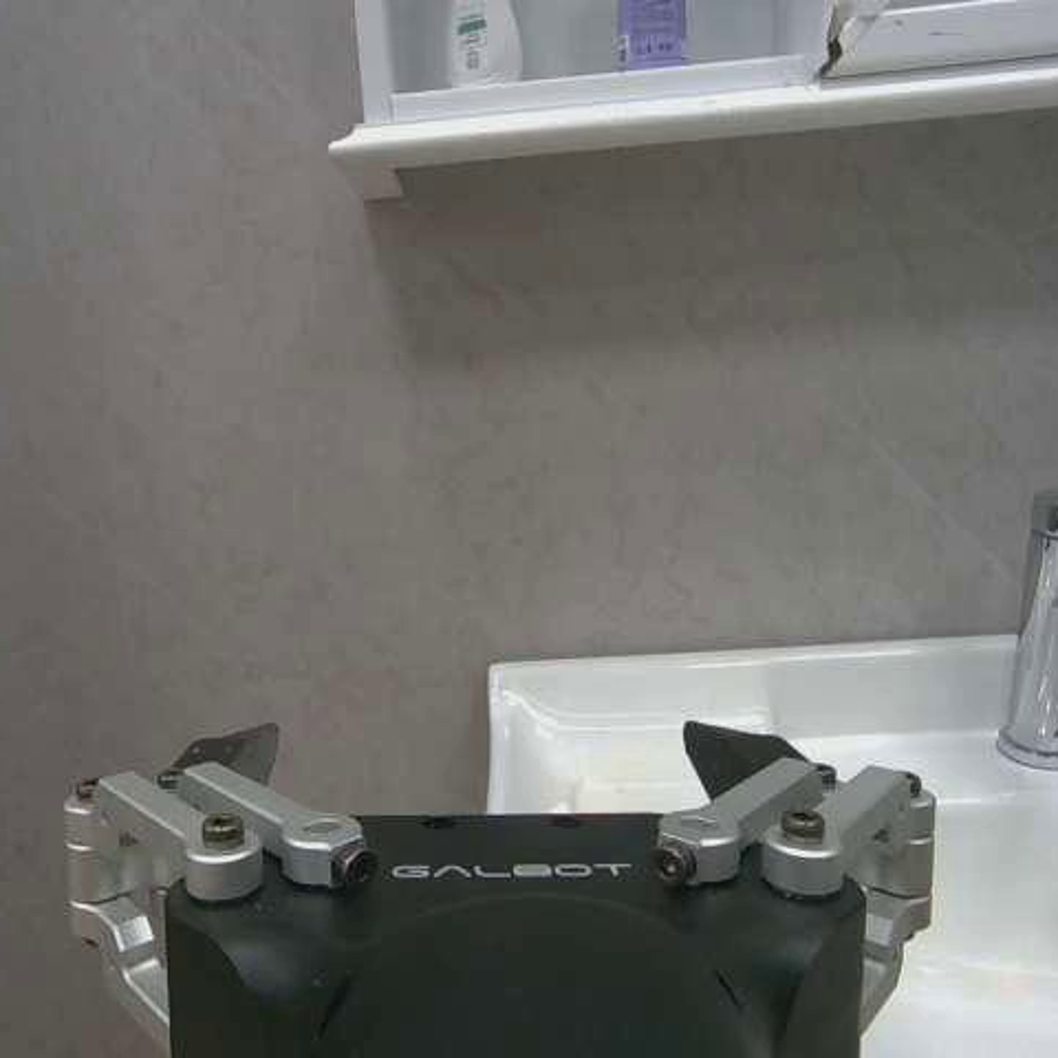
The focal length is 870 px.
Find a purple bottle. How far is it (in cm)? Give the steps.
Position in the image: (642, 38)
Opposite edges: (620, 35), (684, 35)
Apparent size = 684 - 620 = 64 px
Real size ≈ 3.9 cm
Distance = focal length × real size / apparent size = 870 × 3.9 / 64 = 53.0 cm
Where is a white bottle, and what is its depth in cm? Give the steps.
Position in the image: (486, 42)
Opposite edges: (450, 44), (521, 44)
Apparent size = 521 - 450 = 71 px
Real size ≈ 4.4 cm
Distance = focal length × real size / apparent size = 870 × 4.4 / 71 = 53.9 cm
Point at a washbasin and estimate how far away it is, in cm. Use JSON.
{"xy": [1023, 964], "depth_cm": 56.3}
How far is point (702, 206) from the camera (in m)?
0.627
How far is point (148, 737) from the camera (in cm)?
74.3
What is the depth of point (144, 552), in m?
0.708
